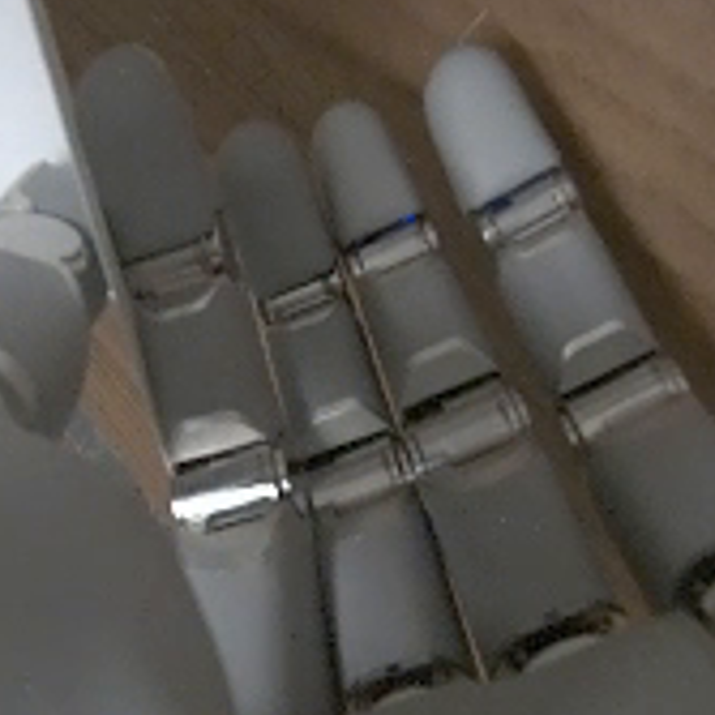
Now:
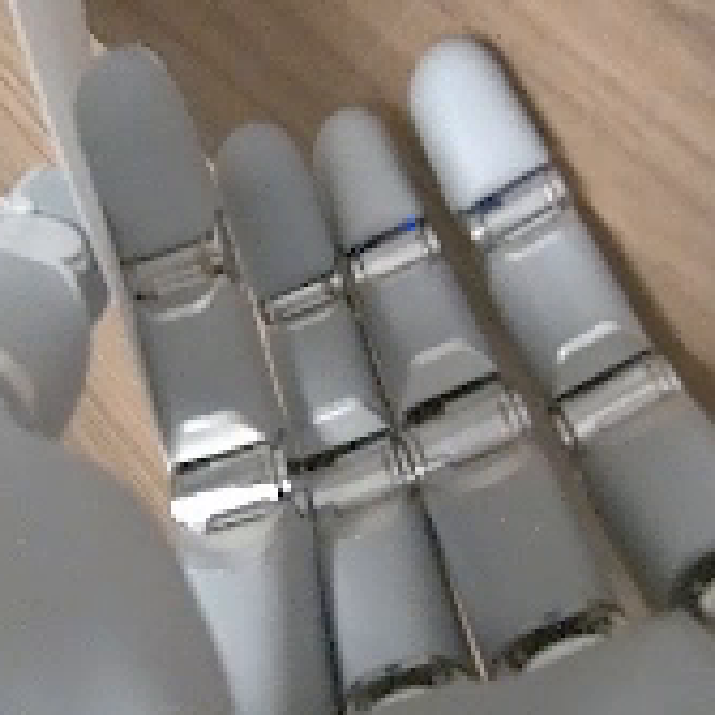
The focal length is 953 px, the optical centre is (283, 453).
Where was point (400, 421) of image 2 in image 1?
moved
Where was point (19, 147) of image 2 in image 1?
hidden
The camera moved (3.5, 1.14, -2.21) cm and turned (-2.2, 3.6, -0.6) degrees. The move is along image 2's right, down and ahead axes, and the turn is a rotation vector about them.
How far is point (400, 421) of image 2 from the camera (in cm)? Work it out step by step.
In image 1: it moved, so can't triangulate
Estimated depth ≈ 12.1 cm
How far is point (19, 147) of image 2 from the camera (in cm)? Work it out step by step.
In image 1: hidden, so can't triangulate
Estimated depth ≈ 25.7 cm
